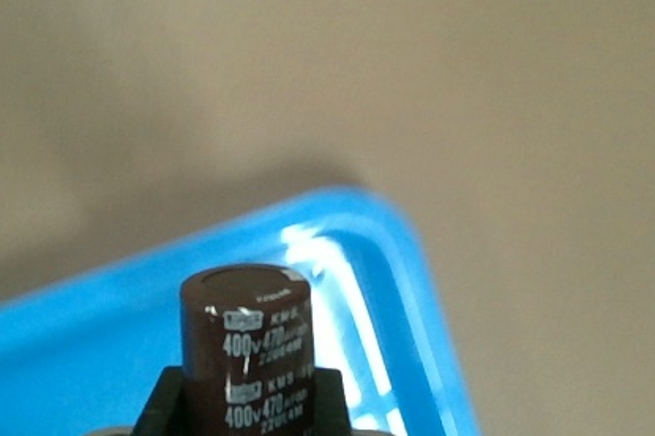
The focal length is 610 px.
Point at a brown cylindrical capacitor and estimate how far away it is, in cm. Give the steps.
Position in the image: (247, 313)
Edges: (186, 412), (311, 407)
Apparent span = sqrt((311 - 186)^2 + (412 - 407)^2) = 125 px
Actual span: about 2.8 cm
Distance = focal length * actual span / apparent span = 610 * 2.8 / 125 = 13.7 cm
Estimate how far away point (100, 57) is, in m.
0.249
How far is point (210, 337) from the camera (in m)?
0.127
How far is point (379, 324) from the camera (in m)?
0.272
